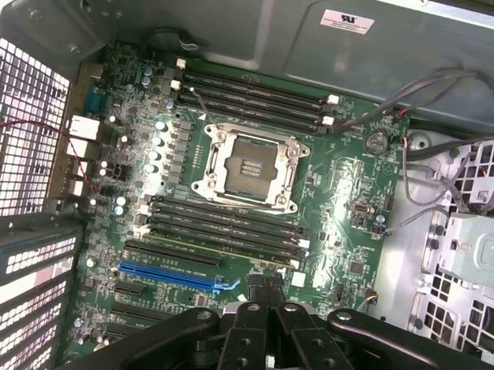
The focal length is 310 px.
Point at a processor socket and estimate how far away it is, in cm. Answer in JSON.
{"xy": [251, 167], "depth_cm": 29.0}
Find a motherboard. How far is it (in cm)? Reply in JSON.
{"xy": [224, 173], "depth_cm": 28.6}
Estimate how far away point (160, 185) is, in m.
0.289
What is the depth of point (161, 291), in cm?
28.9
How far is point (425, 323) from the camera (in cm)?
30.4
